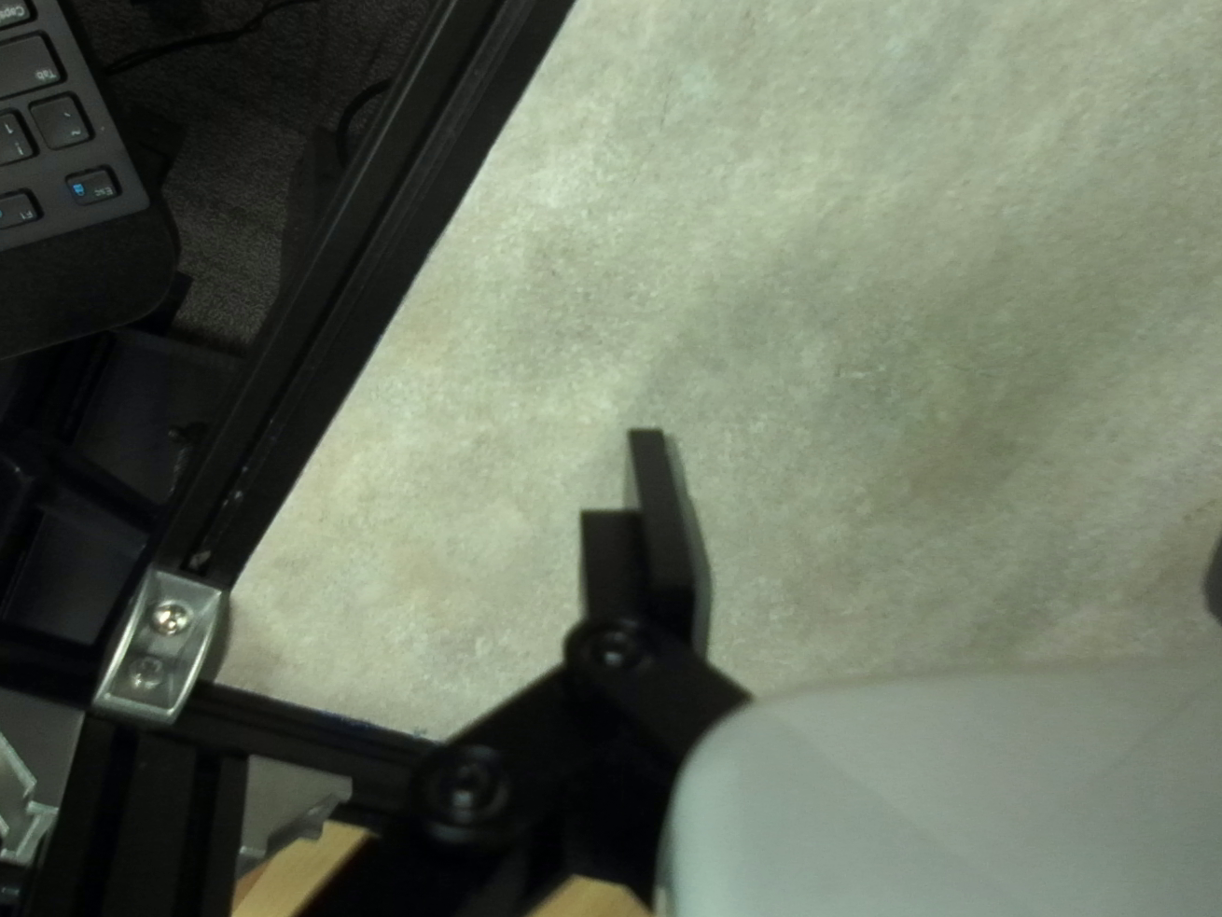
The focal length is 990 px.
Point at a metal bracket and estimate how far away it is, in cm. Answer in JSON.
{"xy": [157, 651], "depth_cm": 23.9}
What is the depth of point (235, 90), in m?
1.008
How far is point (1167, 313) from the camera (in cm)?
24.9
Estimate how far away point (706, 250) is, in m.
0.216
